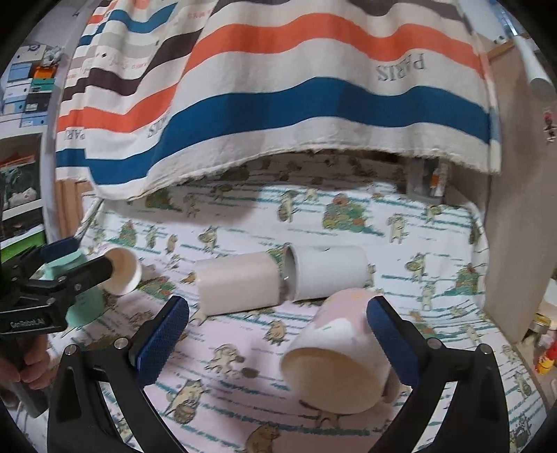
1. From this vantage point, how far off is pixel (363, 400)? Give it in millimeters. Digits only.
118
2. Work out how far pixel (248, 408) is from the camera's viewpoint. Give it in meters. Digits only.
0.136
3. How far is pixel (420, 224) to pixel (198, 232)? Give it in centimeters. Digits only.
41.9
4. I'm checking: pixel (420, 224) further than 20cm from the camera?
Yes
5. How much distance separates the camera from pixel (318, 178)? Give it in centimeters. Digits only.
43.0
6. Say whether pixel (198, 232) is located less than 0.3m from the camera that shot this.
No
